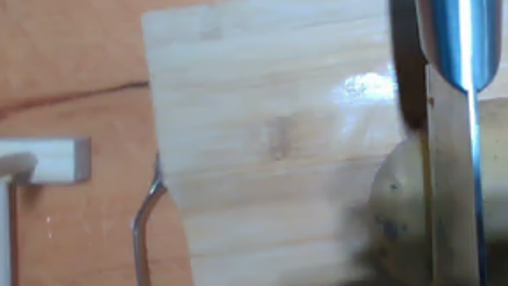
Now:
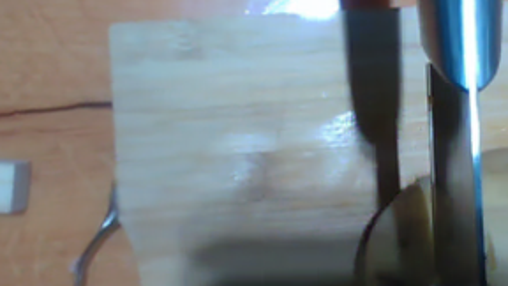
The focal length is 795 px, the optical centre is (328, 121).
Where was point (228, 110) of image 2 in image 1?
[249, 81]
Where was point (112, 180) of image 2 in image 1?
[156, 150]
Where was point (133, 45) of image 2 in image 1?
[162, 30]
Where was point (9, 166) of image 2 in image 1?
[70, 142]
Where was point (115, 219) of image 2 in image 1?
[160, 184]
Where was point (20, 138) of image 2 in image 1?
[80, 117]
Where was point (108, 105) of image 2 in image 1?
[147, 84]
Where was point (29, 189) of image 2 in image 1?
[90, 161]
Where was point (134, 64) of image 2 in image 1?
[166, 47]
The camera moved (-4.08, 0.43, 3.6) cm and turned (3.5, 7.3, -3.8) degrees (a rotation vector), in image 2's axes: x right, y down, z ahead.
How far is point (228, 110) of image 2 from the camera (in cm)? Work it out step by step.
Match in image 1: (249, 81)
Lens distortion: small
Without the rotation = (249, 81) rotated by (-3.5, -7.3, 3.8) degrees = (146, 121)
Disparity in x = 146 - 228 = -82 px
Pixels from centre = 146 - 328 = -182 px
Depth = (focal length * move right - pixels from centre * move ahead) / disparity = (795 * (-4.08) - (-182) * 3.6) / (-82) = (-3243.6 - (-655.2)) / (-82) = -2588.4 / (-82) = 31.6 cm
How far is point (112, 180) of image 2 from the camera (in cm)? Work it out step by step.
Match in image 1: (156, 150)
Lens distortion: small
Without the rotation = (156, 150) rotated by (-3.5, -7.3, 3.8) degrees = (42, 185)
Disparity in x = 42 - 112 = -70 px
Pixels from centre = 42 - 328 = -286 px
Depth = (focal length * move right - pixels from centre * move ahead) / disparity = (795 * (-4.08) - (-286) * 3.6) / (-70) = (-3243.6 - (-1029.6)) / (-70) = -2214 / (-70) = 31.6 cm
